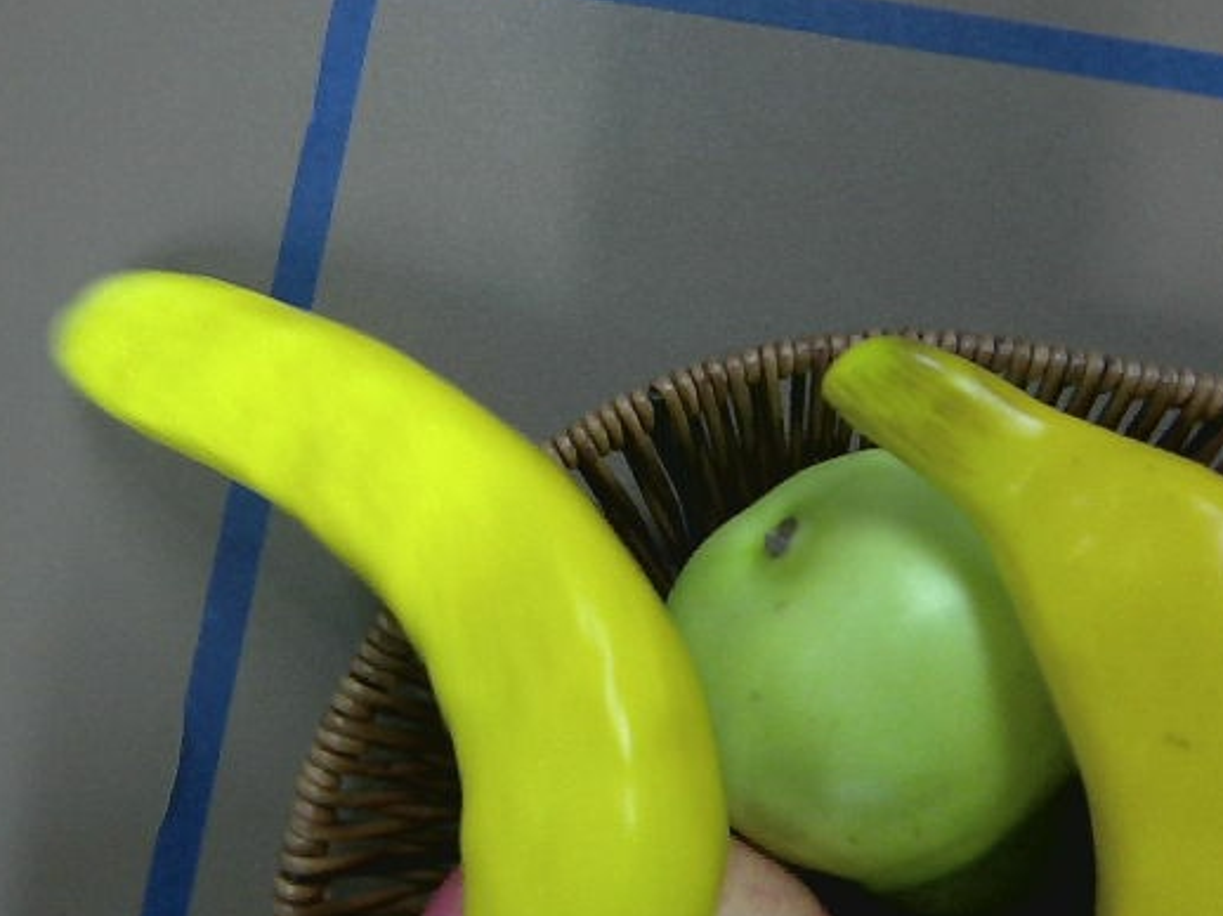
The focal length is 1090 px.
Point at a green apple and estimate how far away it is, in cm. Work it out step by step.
Pixel: (891, 735)
Endpoints: (777, 486), (939, 876)
Span in the image = √((939 - 777)² + (876 - 486)²) = 422 px
Physical span ≈ 6.5 cm
Distance = focal length × physical span / span in the image = 1090 × 6.5 / 422 = 16.8 cm
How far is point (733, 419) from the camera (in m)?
0.205
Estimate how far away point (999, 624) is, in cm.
16.2
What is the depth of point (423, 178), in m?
0.249
